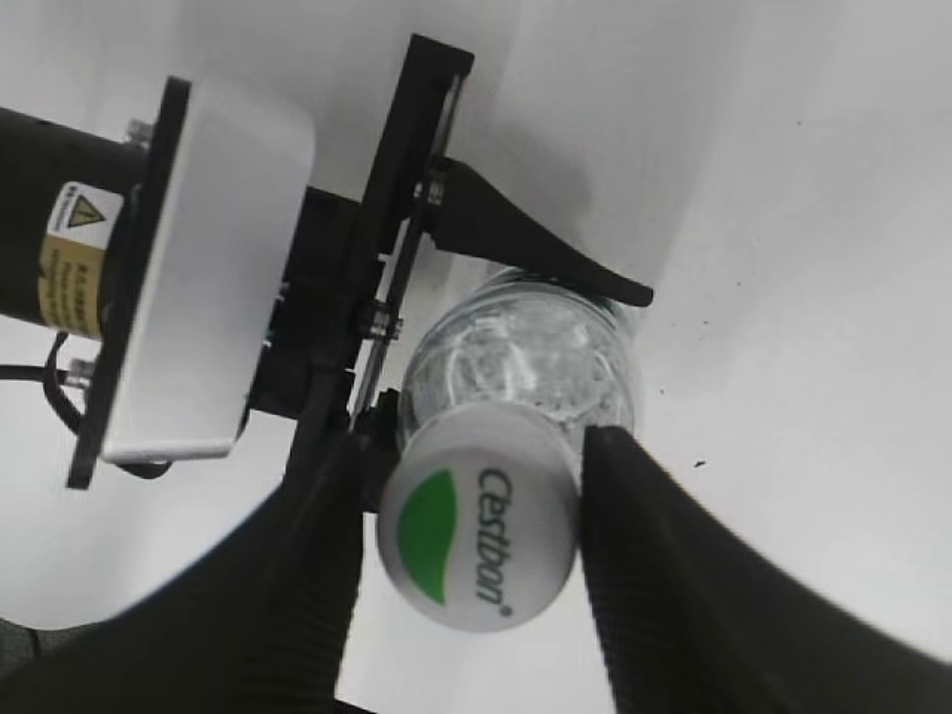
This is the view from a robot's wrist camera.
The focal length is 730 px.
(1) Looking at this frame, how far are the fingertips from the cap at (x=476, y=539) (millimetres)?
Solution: 15 mm.
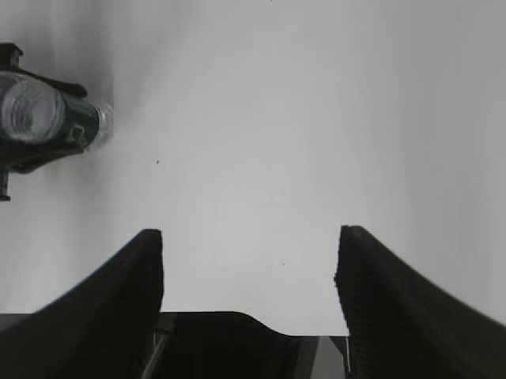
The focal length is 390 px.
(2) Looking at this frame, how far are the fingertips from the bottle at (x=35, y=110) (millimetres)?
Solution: 283 mm.
